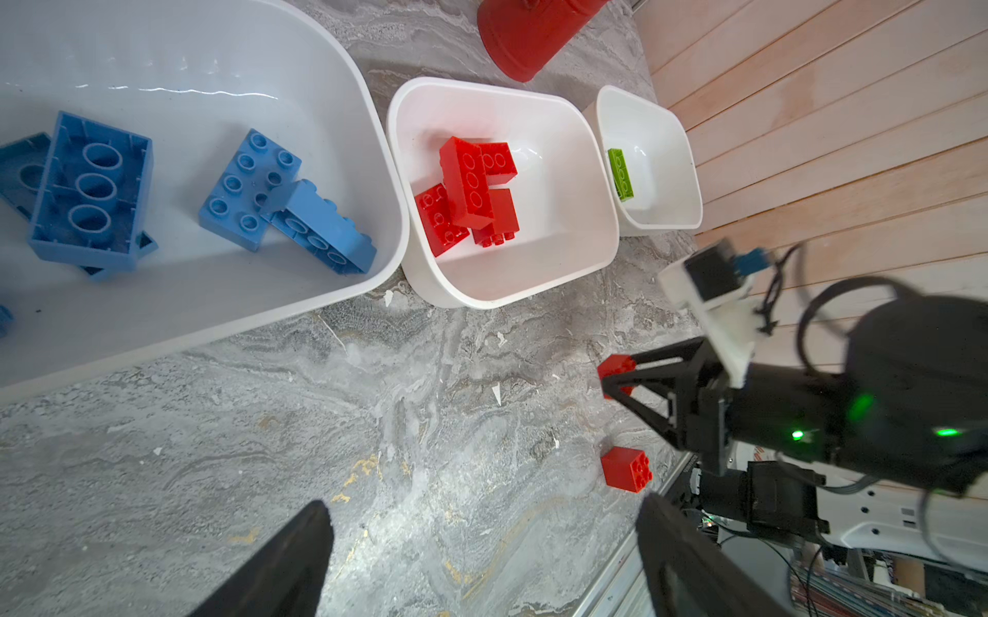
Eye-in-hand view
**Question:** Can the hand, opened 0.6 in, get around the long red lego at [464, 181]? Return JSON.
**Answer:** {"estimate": false}

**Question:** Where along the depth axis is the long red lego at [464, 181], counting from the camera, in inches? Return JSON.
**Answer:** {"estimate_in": 10.8}

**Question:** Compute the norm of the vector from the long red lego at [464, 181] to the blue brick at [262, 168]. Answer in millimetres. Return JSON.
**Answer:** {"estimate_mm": 137}

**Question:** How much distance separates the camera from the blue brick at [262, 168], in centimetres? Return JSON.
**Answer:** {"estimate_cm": 21.8}

